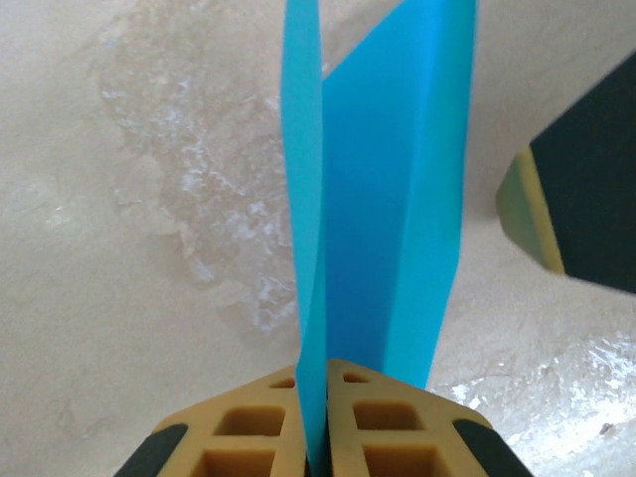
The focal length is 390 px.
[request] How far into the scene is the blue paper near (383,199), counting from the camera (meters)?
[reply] Close to 0.148 meters.
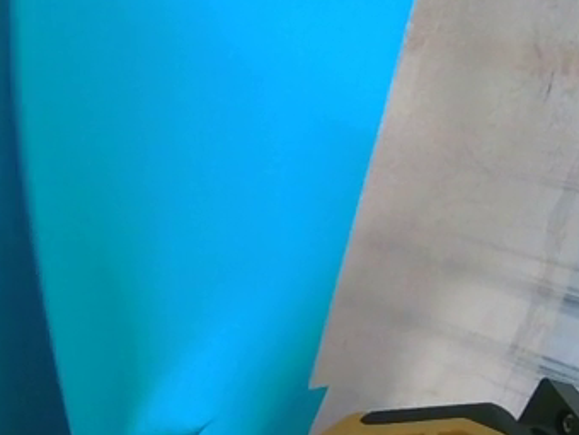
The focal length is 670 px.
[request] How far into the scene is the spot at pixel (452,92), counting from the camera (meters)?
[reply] Close to 0.196 meters.
